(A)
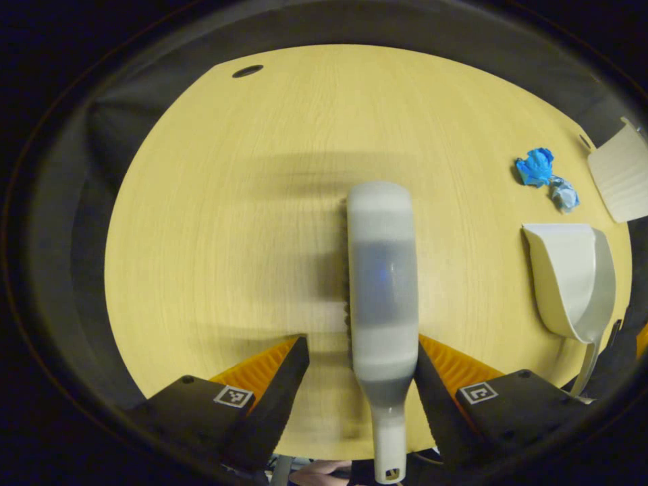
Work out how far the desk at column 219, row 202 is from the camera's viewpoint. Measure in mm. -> 179
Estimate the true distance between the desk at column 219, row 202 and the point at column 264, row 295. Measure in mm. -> 103
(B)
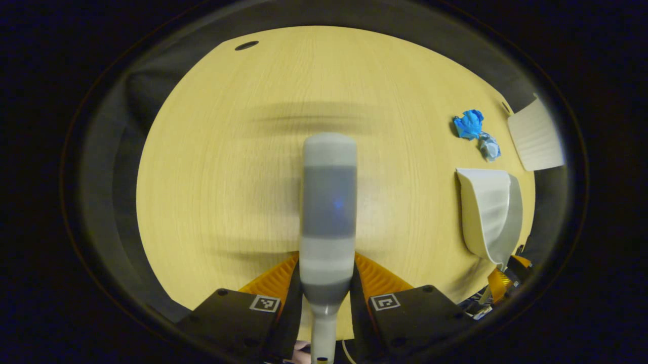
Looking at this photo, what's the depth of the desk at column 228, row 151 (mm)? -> 156
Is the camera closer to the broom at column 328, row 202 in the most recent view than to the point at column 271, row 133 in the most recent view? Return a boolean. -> true
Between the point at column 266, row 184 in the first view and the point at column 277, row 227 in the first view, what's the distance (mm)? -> 46
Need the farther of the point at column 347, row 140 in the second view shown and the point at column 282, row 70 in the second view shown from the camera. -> point at column 282, row 70 in the second view shown
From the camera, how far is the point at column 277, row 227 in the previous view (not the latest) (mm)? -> 171
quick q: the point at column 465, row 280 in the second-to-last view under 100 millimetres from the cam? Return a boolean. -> false
